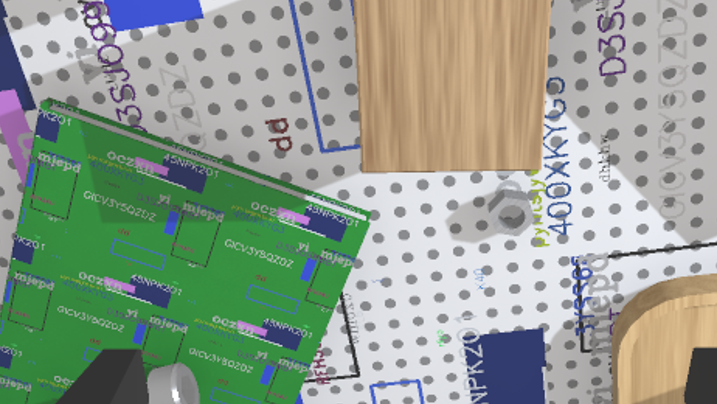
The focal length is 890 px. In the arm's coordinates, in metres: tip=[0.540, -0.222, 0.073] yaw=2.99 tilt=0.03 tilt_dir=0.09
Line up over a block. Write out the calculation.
Block: pixel (452, 59)
Where the gripper would land: (417, 90)
Offset right in the picture ≈ 0.011 m
Offset up in the picture ≈ 0.010 m
Picture right, in the arm's axes = (cos(yaw), sin(yaw)) = (cos(2.99), sin(2.99)) = (-0.989, 0.151)
Picture up, in the arm's axes = (-sin(yaw), cos(yaw)) = (-0.151, -0.989)
Move = offset right * picture right + offset up * picture up = 0.011 * (-0.989, 0.151) + 0.010 * (-0.151, -0.989) = (-0.012, -0.008) m
Target = tip + move = (0.540, -0.222) + (-0.012, -0.008) = (0.528, -0.230) m
Length of the move = sqrt((-0.012)^2 + (-0.008)^2) = 0.014 m
Lined up to begin with (within 0.02 m)? 0.014 < 0.02, so yes
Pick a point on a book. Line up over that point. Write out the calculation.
Book: pixel (168, 292)
Where the gripper would land: (417, 90)
Offset right in the picture ≈ -0.103 m
Offset up in the picture ≈ -0.105 m
Picture right, in the arm's axes = (cos(yaw), sin(yaw)) = (cos(2.99), sin(2.99)) = (-0.989, 0.151)
Picture up, in the arm's axes = (-sin(yaw), cos(yaw)) = (-0.151, -0.989)
Move = offset right * picture right + offset up * picture up = -0.103 * (-0.989, 0.151) + (-0.105) * (-0.151, -0.989) = (0.118, 0.088) m
Target = tip + move = (0.540, -0.222) + (0.118, 0.088) = (0.658, -0.134) m
Length of the move = sqrt(0.118^2 + 0.088^2) = 0.147 m
Lined up to begin with (within 0.02 m)? 0.147 >= 0.02, so no
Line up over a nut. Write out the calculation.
Nut: pixel (511, 224)
Where the gripper would land: (417, 90)
Offset right in the picture ≈ 0.039 m
Offset up in the picture ≈ -0.074 m
Picture right, in the arm's axes = (cos(yaw), sin(yaw)) = (cos(2.99), sin(2.99)) = (-0.989, 0.151)
Picture up, in the arm's axes = (-sin(yaw), cos(yaw)) = (-0.151, -0.989)
Move = offset right * picture right + offset up * picture up = 0.039 * (-0.989, 0.151) + (-0.074) * (-0.151, -0.989) = (-0.027, 0.079) m
Target = tip + move = (0.540, -0.222) + (-0.027, 0.079) = (0.513, -0.143) m
Length of the move = sqrt((-0.027)^2 + 0.079^2) = 0.083 m
Lined up to begin with (within 0.02 m)? 0.083 >= 0.02, so no
